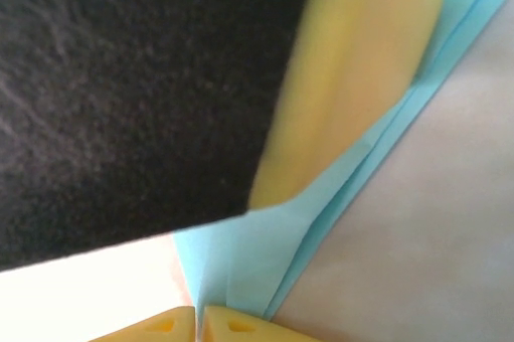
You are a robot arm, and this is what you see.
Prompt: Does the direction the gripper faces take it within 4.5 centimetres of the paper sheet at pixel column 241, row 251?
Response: yes

